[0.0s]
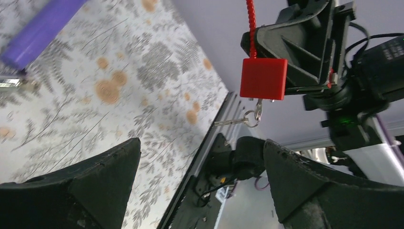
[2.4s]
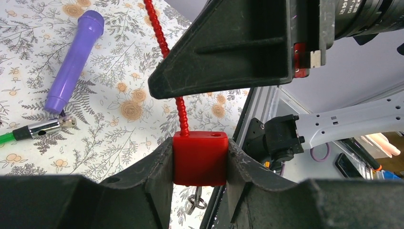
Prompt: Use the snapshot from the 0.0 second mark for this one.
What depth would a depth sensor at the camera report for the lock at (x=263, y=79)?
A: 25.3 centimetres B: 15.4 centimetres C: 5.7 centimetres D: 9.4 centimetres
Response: B: 15.4 centimetres

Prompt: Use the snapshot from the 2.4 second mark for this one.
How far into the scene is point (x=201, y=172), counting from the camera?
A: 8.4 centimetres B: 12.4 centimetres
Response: B: 12.4 centimetres

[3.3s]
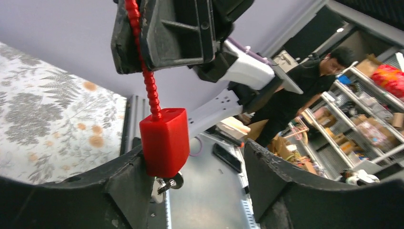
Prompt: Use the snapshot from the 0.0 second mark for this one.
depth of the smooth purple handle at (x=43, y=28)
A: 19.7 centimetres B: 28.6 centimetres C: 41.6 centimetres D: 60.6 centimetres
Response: B: 28.6 centimetres

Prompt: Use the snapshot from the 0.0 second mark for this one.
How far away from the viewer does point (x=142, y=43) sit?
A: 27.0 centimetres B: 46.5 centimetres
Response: B: 46.5 centimetres

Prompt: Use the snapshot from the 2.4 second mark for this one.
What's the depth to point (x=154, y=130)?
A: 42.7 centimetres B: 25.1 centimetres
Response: A: 42.7 centimetres

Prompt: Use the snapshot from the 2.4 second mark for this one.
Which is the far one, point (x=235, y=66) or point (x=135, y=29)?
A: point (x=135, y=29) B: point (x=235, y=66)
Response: A: point (x=135, y=29)

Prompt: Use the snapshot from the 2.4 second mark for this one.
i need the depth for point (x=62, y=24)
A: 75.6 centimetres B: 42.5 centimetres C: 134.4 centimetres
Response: B: 42.5 centimetres

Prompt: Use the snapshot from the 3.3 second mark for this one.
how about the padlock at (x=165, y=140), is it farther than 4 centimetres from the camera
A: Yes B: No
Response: A: Yes

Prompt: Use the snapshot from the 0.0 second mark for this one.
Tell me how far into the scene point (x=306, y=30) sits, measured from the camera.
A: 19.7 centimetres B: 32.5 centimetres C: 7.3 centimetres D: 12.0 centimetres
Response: A: 19.7 centimetres

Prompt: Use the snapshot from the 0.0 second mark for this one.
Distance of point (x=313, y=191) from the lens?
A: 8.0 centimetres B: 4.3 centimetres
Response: A: 8.0 centimetres

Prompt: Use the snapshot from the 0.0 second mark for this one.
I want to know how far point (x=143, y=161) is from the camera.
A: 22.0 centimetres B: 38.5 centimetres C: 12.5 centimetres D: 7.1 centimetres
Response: B: 38.5 centimetres

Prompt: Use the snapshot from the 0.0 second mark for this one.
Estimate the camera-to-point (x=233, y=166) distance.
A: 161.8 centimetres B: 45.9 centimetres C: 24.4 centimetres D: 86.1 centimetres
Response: B: 45.9 centimetres

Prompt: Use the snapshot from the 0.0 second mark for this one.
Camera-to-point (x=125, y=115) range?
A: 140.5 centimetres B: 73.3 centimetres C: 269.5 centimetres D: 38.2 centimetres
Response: D: 38.2 centimetres

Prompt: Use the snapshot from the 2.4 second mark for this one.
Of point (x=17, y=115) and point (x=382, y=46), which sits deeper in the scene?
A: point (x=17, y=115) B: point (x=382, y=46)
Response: B: point (x=382, y=46)

